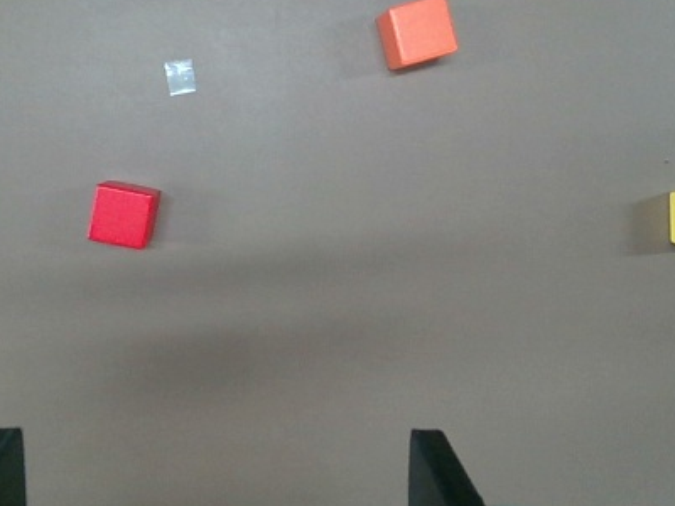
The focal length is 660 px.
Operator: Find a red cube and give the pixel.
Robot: (124, 215)
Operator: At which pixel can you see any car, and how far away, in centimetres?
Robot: no car visible
